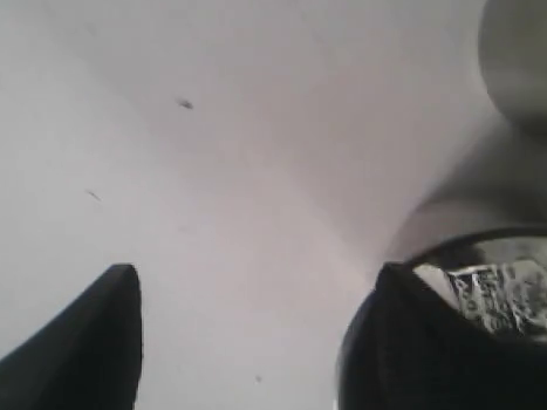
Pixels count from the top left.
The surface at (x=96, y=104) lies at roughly seven inches from the camera.
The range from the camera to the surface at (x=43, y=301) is seven inches.
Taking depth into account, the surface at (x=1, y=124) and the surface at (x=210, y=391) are four inches apart.
